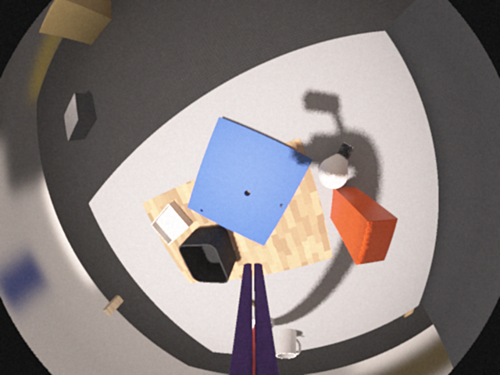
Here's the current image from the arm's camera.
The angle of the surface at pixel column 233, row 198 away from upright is 90°.
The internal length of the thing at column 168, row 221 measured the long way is 3.9 in.
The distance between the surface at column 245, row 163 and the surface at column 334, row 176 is 6.4 in.
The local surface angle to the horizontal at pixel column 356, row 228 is 90°.
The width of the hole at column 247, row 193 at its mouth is 0.5 in.
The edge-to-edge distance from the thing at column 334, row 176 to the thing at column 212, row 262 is 9.1 in.
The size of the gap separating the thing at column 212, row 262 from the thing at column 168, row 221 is 0.6 in.
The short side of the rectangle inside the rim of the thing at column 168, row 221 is 2.7 in.
